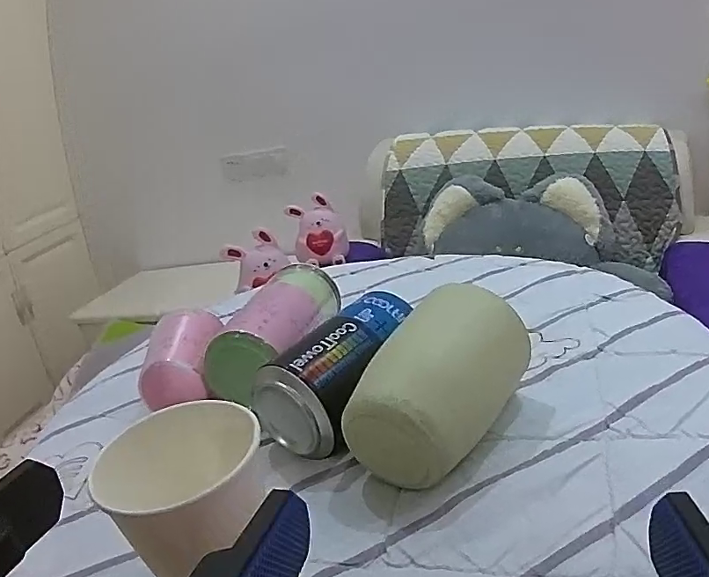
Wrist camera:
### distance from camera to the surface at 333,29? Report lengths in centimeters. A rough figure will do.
134cm

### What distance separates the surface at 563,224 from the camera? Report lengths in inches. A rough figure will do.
38in

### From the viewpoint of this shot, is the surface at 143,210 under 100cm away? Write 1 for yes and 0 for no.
0

